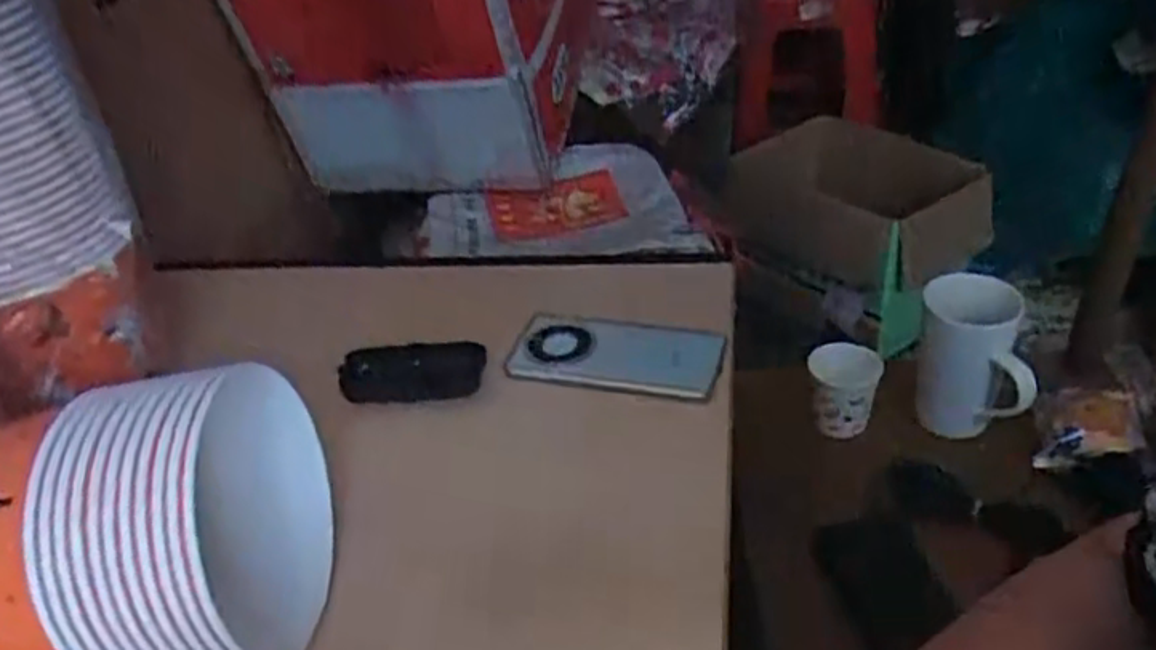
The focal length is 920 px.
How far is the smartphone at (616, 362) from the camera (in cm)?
73.7
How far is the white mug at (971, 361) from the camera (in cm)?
88.7
